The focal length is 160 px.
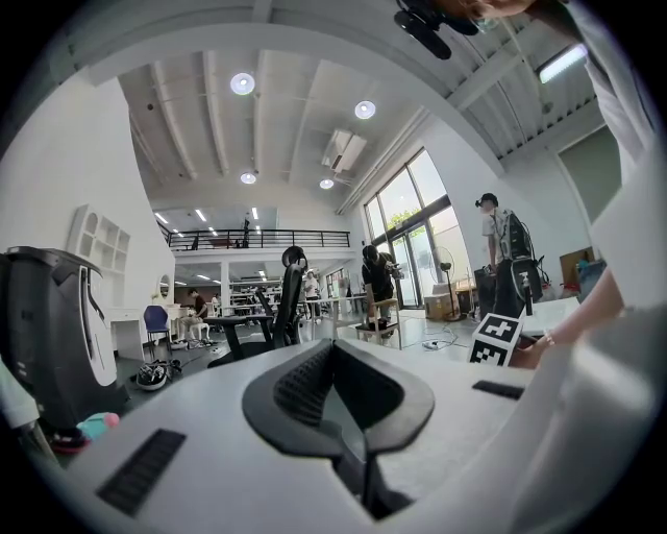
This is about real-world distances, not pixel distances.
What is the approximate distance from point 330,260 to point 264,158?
16.727ft

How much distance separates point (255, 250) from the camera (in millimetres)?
5473

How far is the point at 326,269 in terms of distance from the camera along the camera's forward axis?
25.801 feet

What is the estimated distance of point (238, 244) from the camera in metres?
5.542

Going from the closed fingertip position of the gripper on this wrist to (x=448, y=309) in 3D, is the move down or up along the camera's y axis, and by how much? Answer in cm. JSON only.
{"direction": "down", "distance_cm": 87.4}

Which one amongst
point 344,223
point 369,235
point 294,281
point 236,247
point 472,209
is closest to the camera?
point 294,281

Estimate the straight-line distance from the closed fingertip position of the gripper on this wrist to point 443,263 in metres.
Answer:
3.429

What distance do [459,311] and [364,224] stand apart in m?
4.891

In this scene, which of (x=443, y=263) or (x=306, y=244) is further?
(x=306, y=244)

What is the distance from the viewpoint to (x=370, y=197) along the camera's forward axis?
6.155m

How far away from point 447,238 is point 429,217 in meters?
0.800

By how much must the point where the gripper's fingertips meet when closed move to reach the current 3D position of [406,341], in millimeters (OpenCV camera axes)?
(1103, 1105, 1959)

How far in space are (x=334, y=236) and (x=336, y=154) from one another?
352.6 centimetres

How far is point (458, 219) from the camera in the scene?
281.0cm

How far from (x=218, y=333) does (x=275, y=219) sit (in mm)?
5061

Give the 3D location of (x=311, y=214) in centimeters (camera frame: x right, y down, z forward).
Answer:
(-96.1, -224.4, 682.7)

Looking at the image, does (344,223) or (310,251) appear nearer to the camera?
(310,251)

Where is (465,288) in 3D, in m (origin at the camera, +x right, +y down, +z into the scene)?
(2.702, 0.496, 2.608)

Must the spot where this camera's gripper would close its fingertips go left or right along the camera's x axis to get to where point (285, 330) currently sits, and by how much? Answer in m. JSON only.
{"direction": "left", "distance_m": 0.283}

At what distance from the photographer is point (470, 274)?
2782mm

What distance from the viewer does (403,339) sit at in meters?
2.206

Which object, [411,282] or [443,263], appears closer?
[443,263]

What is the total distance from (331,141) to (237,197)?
14.200 ft

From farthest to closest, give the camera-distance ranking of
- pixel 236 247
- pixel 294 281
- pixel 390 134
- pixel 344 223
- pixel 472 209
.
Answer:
pixel 344 223 → pixel 236 247 → pixel 390 134 → pixel 472 209 → pixel 294 281

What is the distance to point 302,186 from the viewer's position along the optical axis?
674.5 centimetres

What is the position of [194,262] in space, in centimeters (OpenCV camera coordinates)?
(-498.5, -6.4, 458.4)

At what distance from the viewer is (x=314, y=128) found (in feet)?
13.762
